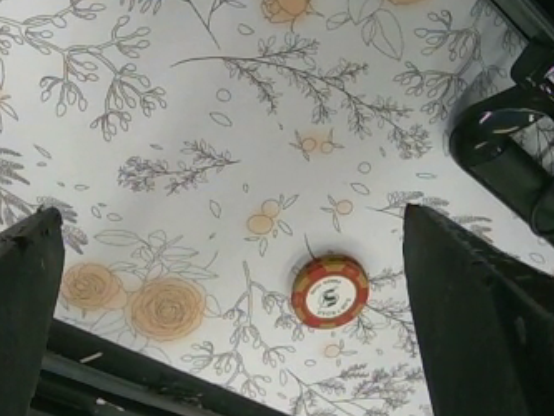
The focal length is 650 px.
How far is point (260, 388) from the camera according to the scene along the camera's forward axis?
0.37 m

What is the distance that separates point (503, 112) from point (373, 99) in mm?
56

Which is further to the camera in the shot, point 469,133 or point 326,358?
point 326,358

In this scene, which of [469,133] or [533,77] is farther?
[469,133]

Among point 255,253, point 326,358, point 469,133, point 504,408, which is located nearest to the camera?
point 504,408

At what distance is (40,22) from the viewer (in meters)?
0.25

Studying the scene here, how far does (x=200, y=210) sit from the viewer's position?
0.31 metres

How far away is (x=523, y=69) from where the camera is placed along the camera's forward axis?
26.6 cm

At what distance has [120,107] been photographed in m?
0.28

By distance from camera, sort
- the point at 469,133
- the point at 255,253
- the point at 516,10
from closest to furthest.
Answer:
the point at 516,10
the point at 469,133
the point at 255,253

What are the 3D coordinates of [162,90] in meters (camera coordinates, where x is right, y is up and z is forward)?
(-0.050, 0.051, 0.277)

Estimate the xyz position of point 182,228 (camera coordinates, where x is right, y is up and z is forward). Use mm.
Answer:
(-45, -10, 312)

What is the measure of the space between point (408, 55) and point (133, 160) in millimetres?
133

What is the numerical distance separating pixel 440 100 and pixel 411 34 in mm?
37

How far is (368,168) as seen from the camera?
0.32 meters

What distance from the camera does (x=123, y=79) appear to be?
27.0 centimetres

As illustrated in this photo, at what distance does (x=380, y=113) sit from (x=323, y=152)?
32mm

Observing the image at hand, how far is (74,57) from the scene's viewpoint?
0.26 meters

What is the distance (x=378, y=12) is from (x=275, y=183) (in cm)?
9.2

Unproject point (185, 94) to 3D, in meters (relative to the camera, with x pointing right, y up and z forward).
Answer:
(-0.040, 0.050, 0.280)

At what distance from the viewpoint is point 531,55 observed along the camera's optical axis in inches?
10.47

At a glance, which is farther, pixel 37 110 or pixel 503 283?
pixel 37 110

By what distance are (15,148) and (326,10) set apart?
14.7 cm
